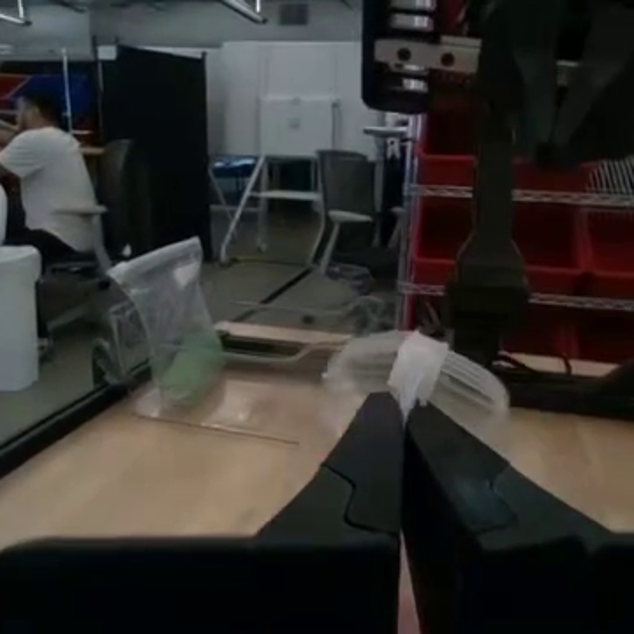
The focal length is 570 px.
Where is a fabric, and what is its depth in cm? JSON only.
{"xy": [43, 157], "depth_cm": 248.9}
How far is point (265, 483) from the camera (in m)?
0.465
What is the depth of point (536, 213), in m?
1.927
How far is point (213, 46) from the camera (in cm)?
484.4
